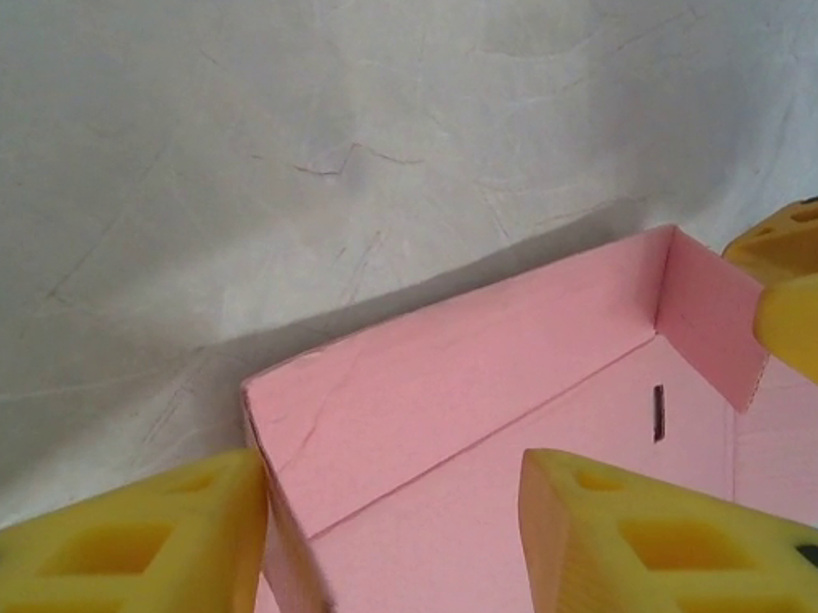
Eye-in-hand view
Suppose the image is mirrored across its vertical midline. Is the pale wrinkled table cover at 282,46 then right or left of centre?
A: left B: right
B: right
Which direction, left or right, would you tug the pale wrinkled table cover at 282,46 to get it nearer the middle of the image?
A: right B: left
A: right
